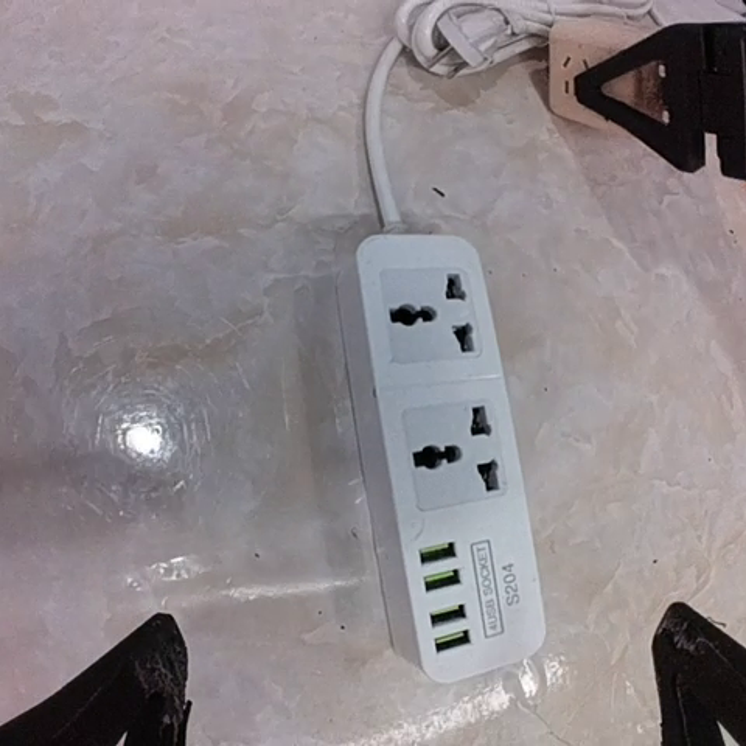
For the white power strip seen at (x=426, y=372), what's the left/right correction for the gripper? Use mm.
Answer: right: 4
What is the remaining forward travel for the fingers to reach the white power strip seen at (x=426, y=372)? Use mm.
Answer: 108
